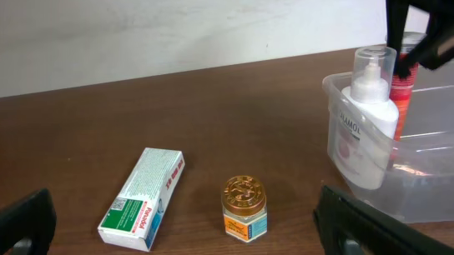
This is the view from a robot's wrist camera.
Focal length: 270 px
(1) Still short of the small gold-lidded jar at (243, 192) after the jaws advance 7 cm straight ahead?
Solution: yes
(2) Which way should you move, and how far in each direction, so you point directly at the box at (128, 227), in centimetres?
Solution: left 5.5 cm; down 14.0 cm
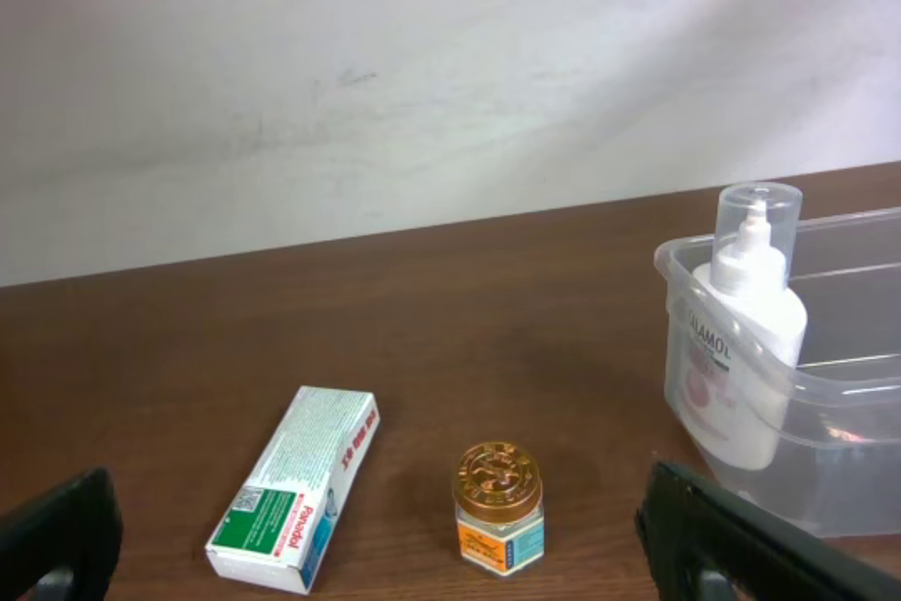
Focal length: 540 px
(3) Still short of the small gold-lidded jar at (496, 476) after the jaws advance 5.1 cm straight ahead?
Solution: yes
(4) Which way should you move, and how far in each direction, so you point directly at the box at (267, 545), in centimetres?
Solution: left 5.5 cm; down 14.0 cm
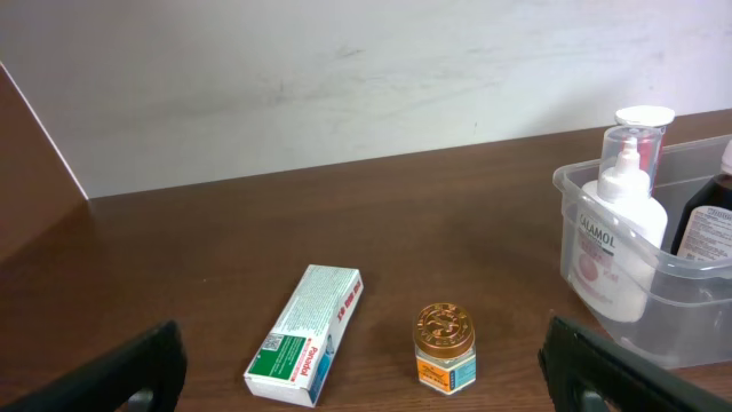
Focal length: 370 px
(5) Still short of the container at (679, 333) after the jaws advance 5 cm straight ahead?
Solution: yes
